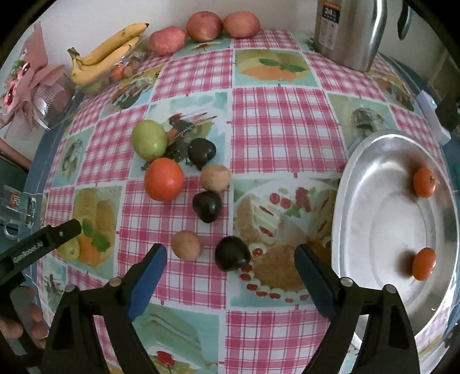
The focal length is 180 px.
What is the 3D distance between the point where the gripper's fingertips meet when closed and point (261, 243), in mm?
28

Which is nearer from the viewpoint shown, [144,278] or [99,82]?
[144,278]

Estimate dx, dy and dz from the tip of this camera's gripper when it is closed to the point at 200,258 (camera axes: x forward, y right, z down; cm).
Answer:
(1.6, -2.6, 1.6)

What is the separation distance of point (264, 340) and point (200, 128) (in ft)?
0.72

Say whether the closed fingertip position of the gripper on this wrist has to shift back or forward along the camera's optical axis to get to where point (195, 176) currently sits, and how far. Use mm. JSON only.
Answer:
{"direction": "forward", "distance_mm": 38}

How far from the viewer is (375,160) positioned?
0.13 metres

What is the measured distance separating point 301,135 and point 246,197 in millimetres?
88

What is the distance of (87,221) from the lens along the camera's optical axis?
6.96 inches

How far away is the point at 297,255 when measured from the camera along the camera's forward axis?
0.335 feet

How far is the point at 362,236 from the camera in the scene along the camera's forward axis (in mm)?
126

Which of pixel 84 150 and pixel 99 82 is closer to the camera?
pixel 84 150

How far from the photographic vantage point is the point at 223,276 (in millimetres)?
138

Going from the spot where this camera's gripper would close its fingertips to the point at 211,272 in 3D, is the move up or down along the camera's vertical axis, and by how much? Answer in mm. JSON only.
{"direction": "down", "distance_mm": 26}

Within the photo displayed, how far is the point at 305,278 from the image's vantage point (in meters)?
0.09

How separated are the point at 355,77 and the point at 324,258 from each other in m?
0.28

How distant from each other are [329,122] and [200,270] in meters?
0.20

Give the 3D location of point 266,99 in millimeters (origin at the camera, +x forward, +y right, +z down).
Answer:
(182, 44, -116)

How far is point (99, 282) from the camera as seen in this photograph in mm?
151

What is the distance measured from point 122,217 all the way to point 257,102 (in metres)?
0.20

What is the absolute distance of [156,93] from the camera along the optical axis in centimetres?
21.7

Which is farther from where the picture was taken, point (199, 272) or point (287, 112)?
point (287, 112)

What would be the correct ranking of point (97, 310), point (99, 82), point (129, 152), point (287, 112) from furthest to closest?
point (99, 82)
point (129, 152)
point (287, 112)
point (97, 310)

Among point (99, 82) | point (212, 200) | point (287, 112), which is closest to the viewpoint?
point (212, 200)

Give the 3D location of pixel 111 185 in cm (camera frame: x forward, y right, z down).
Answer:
(18.3, -14.5, -1.5)

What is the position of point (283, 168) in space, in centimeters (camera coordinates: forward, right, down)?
(15.6, 5.1, -2.7)

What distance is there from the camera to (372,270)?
0.12 meters

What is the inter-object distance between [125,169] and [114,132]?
0.08 meters
